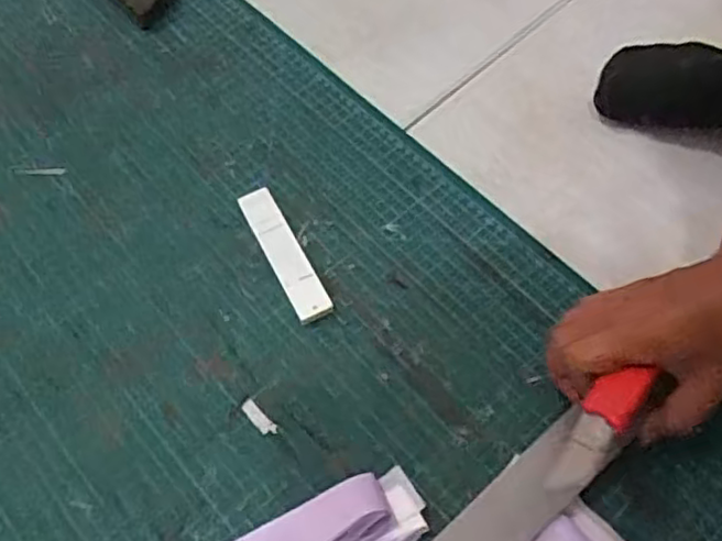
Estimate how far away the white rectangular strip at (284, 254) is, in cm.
54.2
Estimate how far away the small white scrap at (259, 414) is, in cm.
49.0
